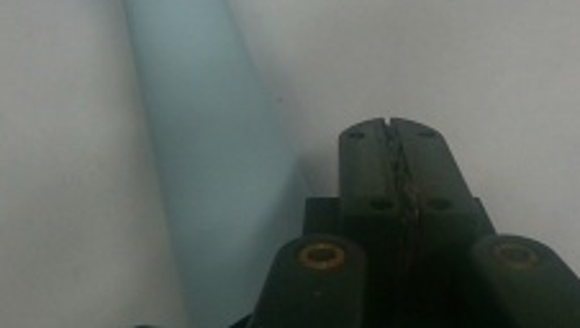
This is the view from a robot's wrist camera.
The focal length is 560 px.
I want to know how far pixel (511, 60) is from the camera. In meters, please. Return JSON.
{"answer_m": 0.131}
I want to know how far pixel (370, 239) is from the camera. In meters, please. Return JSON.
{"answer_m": 0.078}
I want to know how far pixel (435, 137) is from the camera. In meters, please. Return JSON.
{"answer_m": 0.097}
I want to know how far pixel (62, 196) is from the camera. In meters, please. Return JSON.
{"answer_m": 0.130}
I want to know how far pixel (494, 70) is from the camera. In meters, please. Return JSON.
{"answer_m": 0.130}
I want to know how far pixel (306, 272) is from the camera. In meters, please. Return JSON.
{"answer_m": 0.068}
